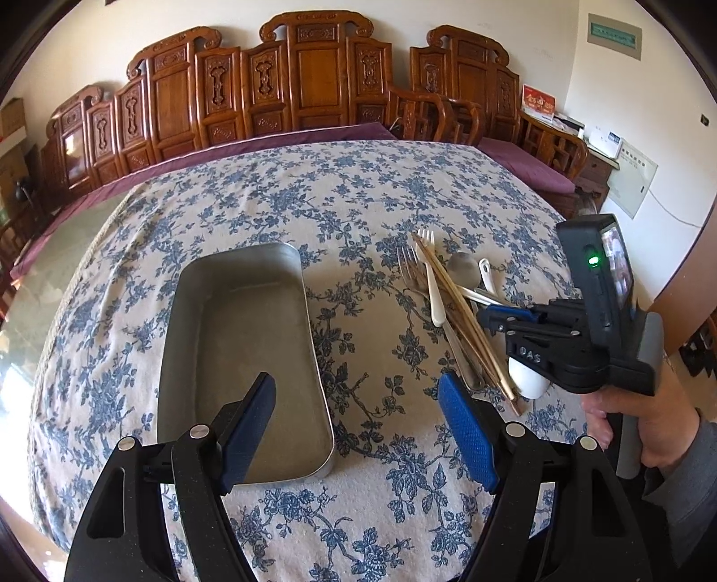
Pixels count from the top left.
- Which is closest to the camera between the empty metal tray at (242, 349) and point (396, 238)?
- The empty metal tray at (242, 349)
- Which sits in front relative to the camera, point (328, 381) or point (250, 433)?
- Point (250, 433)
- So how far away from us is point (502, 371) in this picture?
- 224 mm
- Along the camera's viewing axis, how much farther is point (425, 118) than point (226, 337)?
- 547 mm
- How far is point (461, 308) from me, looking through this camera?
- 272 mm
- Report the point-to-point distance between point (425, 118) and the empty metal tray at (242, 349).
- 958 mm
